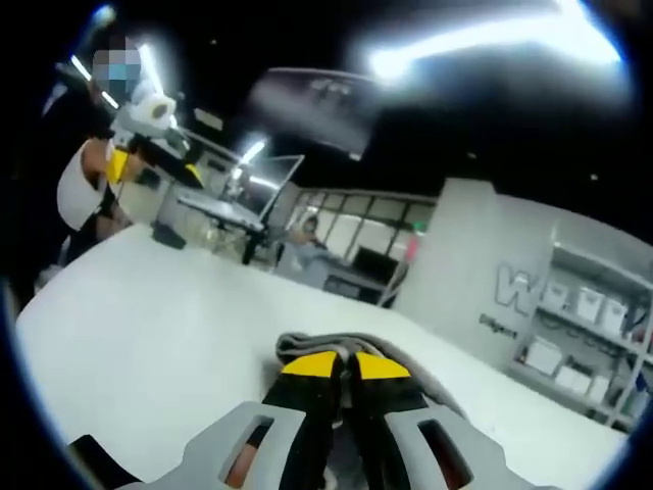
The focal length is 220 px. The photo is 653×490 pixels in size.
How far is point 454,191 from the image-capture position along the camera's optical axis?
9.007 feet

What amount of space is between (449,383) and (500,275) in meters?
2.31

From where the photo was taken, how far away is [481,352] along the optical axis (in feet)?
6.20

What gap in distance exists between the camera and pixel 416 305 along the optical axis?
106.36 inches

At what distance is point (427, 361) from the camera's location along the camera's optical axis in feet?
1.65

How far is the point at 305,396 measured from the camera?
0.07 metres

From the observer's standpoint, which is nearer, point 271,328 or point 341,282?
point 271,328

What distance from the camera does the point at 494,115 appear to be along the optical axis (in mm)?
1427

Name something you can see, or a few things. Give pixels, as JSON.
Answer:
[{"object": "towel", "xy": [337, 347]}]

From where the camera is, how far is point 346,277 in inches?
96.88

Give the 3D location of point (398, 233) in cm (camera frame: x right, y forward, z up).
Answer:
(110.3, 403.9, 39.2)

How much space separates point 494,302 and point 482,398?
7.194 feet

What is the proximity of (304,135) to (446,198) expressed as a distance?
277.9 centimetres

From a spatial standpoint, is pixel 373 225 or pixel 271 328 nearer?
pixel 271 328

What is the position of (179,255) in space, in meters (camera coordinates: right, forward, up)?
(-0.367, 0.391, -0.004)

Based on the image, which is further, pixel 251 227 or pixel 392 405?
pixel 251 227

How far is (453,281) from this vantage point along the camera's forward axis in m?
2.46

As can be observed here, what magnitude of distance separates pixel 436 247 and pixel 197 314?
2.91 m
